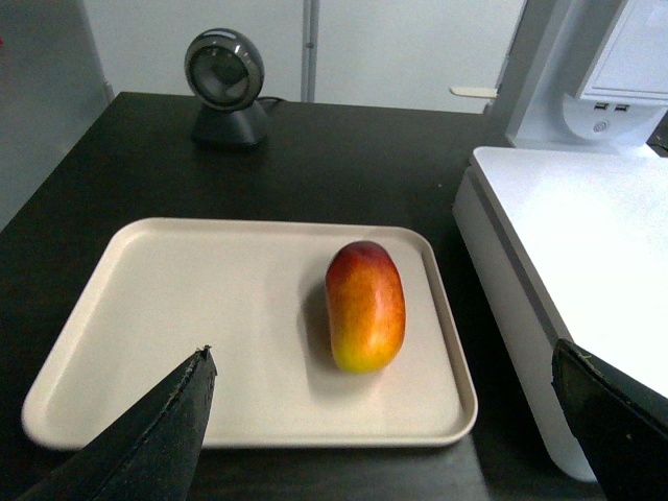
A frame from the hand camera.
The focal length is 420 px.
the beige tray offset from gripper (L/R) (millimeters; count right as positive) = -150
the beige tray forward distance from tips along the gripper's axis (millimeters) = 226
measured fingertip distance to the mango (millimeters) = 206
